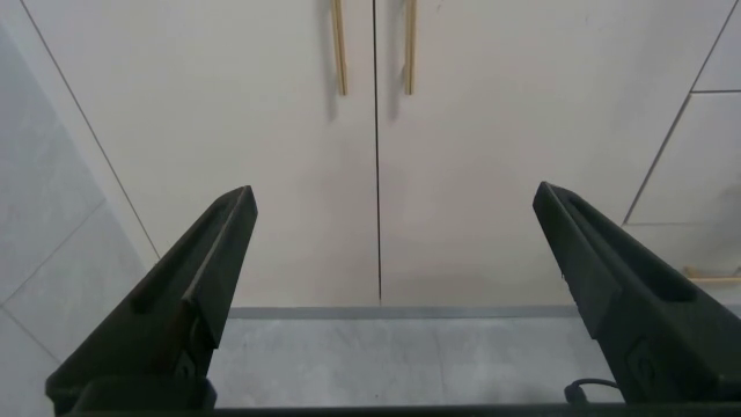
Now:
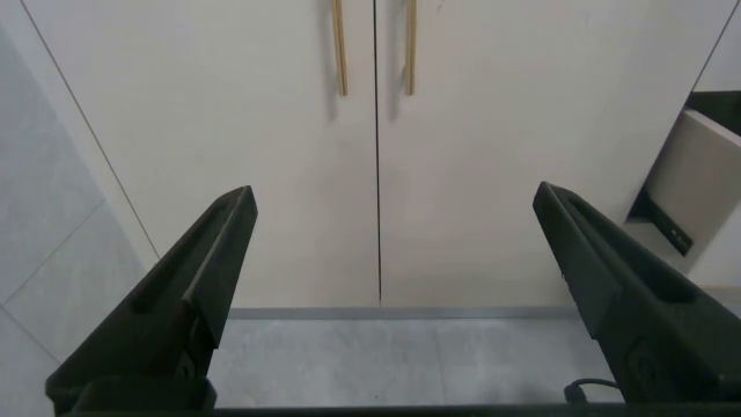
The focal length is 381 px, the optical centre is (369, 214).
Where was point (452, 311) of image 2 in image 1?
[452, 310]
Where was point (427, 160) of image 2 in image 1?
[427, 160]
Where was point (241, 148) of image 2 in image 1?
[241, 149]
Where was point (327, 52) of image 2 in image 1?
[326, 52]
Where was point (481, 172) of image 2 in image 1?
[481, 172]
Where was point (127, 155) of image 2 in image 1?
[127, 156]
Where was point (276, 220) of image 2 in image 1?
[276, 220]
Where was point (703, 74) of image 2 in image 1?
[702, 73]
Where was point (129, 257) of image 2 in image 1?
[129, 258]
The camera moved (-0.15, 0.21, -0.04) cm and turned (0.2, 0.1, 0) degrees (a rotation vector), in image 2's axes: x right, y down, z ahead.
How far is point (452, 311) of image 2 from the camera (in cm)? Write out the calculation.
In image 1: (452, 310)
Lens distortion: small
Without the rotation = (452, 310) rotated by (-0.2, -0.1, 0) degrees = (451, 311)
Disparity in x = 451 - 452 = -1 px, too small to triangulate
Estimated depth: about 82.3 cm
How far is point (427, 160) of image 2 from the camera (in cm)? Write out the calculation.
In image 1: (427, 160)
Lens distortion: small
Without the rotation = (427, 160) rotated by (-0.2, -0.1, 0) degrees = (426, 161)
Disparity in x = 426 - 427 = -1 px, too small to triangulate
Estimated depth: about 53.7 cm
